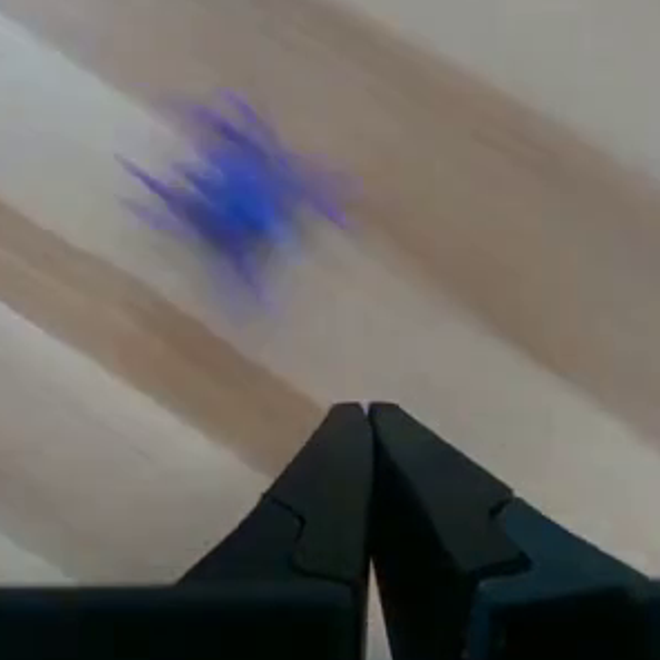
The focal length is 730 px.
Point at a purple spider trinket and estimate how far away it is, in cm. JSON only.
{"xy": [239, 201], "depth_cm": 11.8}
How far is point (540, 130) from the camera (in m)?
0.11
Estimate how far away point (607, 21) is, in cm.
10.3
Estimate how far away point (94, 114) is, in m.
0.12
